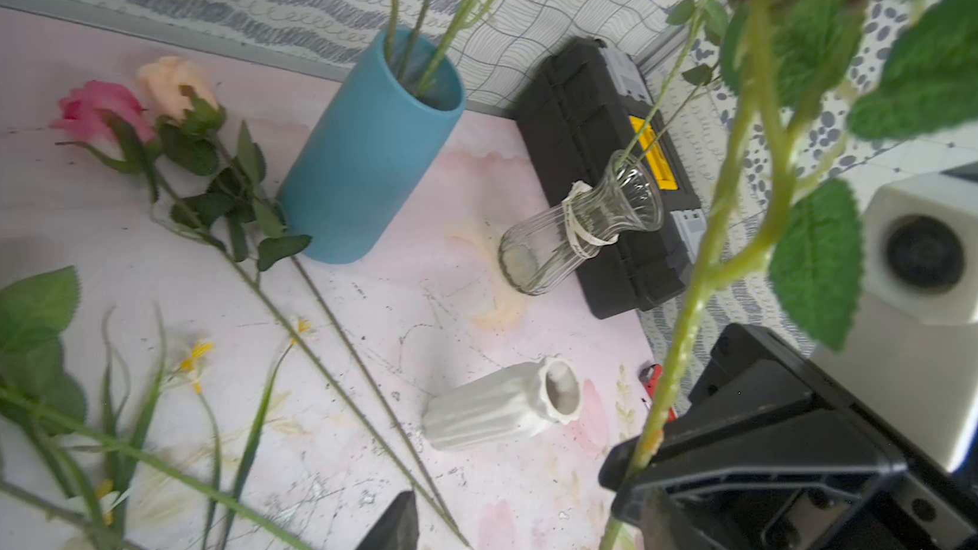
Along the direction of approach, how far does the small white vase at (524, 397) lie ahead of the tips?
182 mm.
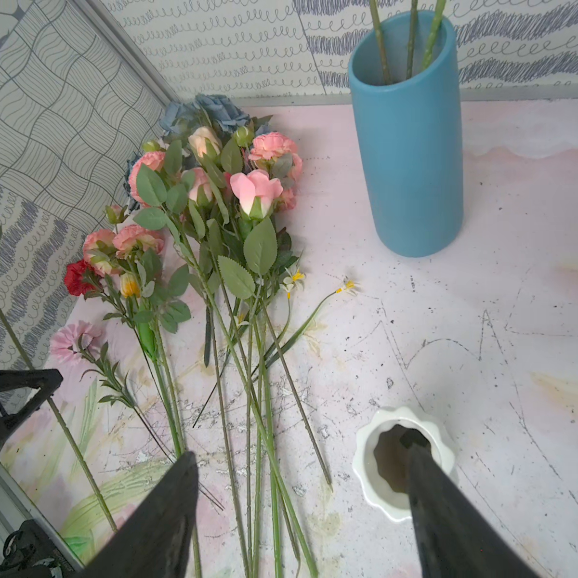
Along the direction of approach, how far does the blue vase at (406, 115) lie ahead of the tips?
185 mm.
